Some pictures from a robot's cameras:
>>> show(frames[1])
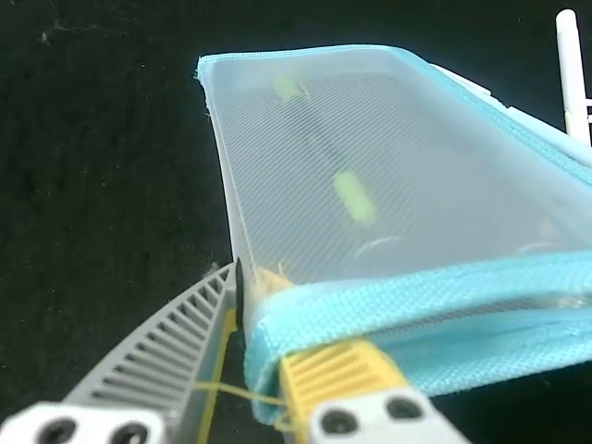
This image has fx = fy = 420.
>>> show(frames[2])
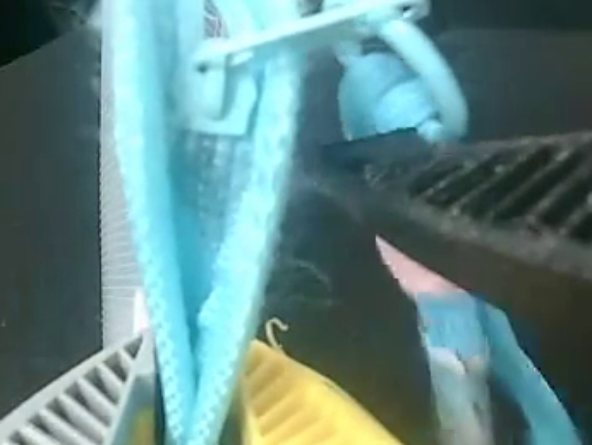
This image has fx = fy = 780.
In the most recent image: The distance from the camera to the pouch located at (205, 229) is 11.3 centimeters.
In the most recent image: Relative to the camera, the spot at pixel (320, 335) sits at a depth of 29.6 centimeters.
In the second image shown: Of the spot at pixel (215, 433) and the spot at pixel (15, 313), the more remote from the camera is the spot at pixel (15, 313).
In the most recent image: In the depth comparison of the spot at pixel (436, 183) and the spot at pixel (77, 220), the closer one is the spot at pixel (436, 183).
